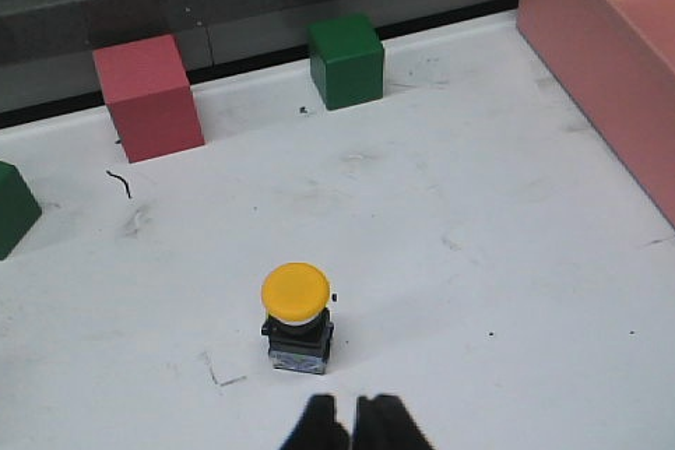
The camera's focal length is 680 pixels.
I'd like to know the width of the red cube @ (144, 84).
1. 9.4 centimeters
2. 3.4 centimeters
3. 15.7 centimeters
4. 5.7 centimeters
4
